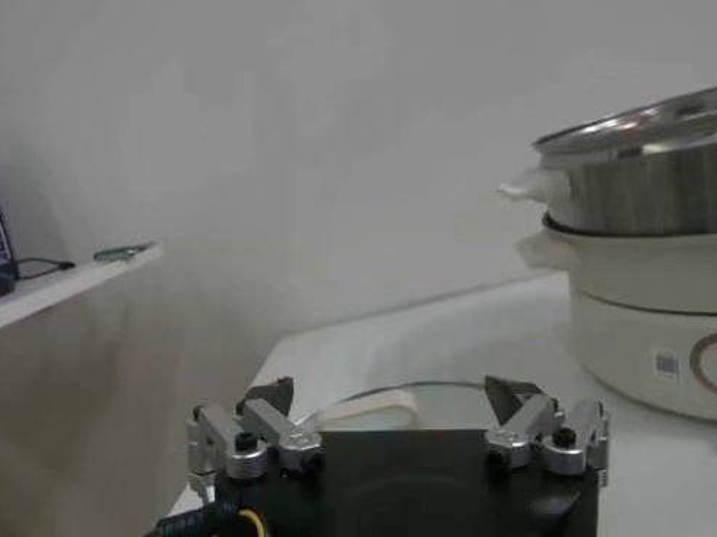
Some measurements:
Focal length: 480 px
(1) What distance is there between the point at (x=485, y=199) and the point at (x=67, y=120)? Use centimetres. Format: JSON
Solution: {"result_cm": 68}
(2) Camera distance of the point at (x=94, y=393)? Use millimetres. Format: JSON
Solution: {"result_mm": 881}
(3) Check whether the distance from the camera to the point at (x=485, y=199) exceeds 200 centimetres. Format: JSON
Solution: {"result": false}
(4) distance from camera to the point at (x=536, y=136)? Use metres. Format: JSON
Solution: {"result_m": 0.71}
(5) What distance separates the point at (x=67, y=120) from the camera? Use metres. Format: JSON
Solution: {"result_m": 0.77}
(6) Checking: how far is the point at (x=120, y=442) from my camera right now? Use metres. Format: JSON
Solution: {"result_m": 0.90}
